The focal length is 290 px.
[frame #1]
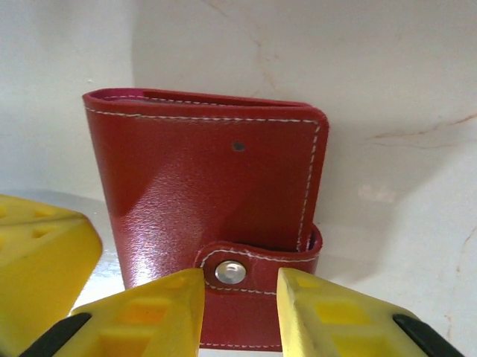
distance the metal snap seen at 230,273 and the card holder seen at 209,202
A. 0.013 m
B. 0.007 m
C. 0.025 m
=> C. 0.025 m
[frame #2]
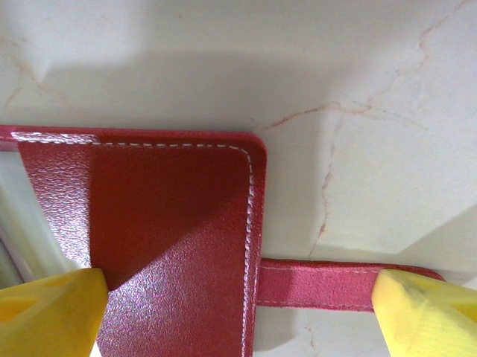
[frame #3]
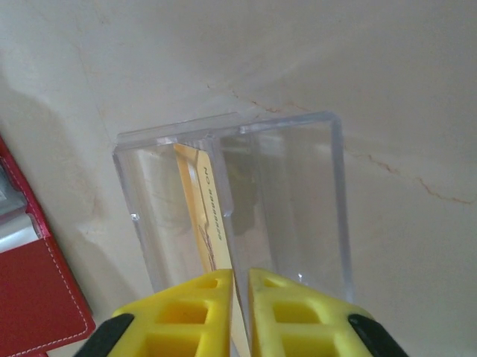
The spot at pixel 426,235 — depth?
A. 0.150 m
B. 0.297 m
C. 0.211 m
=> A. 0.150 m
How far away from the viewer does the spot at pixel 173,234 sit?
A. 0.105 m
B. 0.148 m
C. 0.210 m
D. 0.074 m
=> B. 0.148 m
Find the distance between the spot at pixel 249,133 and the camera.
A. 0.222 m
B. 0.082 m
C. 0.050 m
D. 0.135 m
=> D. 0.135 m
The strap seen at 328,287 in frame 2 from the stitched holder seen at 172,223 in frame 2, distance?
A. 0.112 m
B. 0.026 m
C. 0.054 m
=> C. 0.054 m
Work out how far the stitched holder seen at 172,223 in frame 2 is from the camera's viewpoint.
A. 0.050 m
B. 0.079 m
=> B. 0.079 m
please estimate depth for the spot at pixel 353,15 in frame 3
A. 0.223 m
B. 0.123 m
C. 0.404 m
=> B. 0.123 m
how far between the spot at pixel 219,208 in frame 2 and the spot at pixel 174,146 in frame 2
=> 0.019 m.
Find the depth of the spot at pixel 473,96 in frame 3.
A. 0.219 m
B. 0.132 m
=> B. 0.132 m
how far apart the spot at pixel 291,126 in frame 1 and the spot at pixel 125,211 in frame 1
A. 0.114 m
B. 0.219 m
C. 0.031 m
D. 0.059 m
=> D. 0.059 m
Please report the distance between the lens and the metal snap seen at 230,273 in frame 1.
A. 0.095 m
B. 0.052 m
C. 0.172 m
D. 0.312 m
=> A. 0.095 m
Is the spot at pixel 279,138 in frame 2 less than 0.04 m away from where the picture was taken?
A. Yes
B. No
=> B. No
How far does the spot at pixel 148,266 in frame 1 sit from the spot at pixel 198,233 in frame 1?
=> 0.025 m.
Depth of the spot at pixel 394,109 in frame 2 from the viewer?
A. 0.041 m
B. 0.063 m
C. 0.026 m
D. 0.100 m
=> B. 0.063 m
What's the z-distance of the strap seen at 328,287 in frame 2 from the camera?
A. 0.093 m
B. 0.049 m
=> A. 0.093 m
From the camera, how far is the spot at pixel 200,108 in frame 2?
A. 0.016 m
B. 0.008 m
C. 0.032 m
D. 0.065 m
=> D. 0.065 m
